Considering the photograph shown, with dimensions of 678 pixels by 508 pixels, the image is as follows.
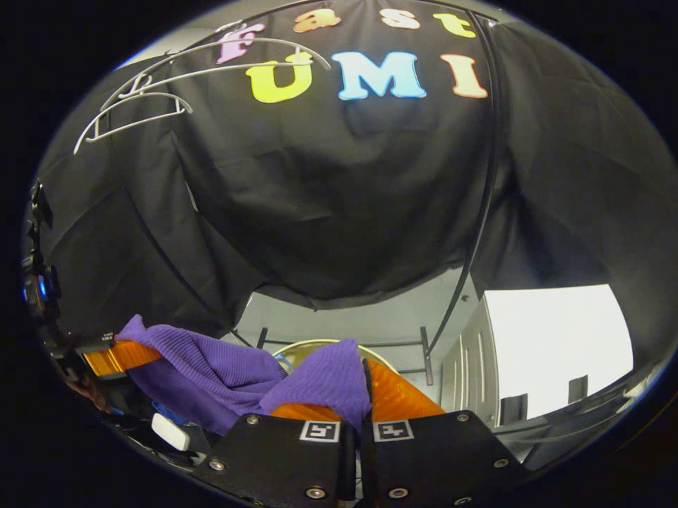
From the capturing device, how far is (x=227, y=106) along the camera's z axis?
0.691m

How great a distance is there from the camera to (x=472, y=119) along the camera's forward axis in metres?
0.641

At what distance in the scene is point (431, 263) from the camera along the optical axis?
117.0cm

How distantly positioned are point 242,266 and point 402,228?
0.948 m

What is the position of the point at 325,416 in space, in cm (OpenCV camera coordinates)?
(-0.8, 8.6, 8.0)

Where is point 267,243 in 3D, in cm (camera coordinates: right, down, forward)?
(-37.2, -6.1, 113.2)

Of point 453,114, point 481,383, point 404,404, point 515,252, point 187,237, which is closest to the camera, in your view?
point 404,404

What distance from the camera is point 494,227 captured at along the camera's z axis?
936 millimetres

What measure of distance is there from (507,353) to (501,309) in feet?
0.370

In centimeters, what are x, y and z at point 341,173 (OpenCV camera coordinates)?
(0.6, -37.4, 87.3)

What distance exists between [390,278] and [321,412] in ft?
3.949

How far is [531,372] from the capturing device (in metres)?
0.228

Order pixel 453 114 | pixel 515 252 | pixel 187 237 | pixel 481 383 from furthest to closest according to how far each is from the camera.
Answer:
1. pixel 187 237
2. pixel 515 252
3. pixel 453 114
4. pixel 481 383

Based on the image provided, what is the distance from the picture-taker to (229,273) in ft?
4.118

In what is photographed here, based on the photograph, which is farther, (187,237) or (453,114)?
(187,237)

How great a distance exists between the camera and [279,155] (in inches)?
33.24

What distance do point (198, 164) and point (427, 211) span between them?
3.735 feet

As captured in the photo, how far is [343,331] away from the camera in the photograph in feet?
4.341

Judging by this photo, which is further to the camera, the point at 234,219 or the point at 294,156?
the point at 234,219

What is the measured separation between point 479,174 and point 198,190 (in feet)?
4.448

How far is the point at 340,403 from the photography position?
3.27 inches

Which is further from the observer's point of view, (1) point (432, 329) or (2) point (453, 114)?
(1) point (432, 329)

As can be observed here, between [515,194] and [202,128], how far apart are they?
145.0 centimetres
